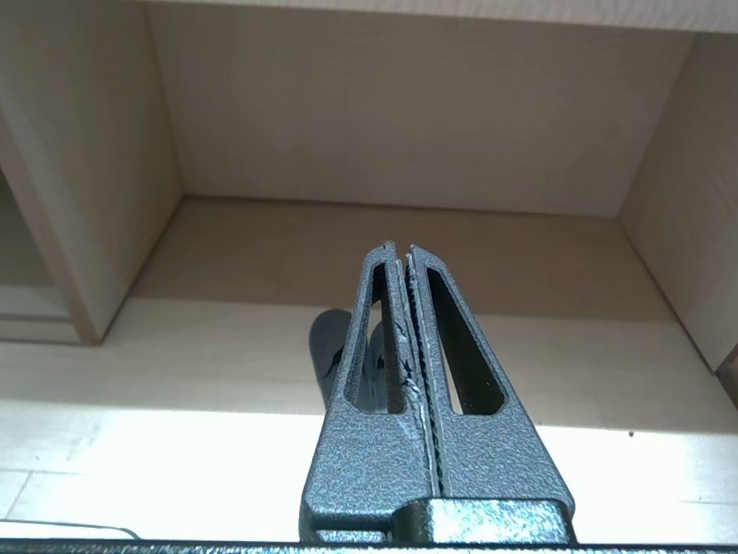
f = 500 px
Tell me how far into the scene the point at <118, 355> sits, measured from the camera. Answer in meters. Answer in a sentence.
The camera is separated from the point at <118, 355> by 0.916 m.
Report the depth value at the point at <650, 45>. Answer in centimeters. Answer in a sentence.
The estimated depth of the point at <650, 45> from the camera is 104.3 cm.
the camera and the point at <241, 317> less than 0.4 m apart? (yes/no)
No
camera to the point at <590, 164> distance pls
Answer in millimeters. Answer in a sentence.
Relative to the camera, the point at <590, 164> sits at a depth of 1218 mm.
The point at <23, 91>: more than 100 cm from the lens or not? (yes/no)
No
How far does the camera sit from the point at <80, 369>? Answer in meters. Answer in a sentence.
Seen from the camera, the point at <80, 369> lies at a depth of 0.889 m.
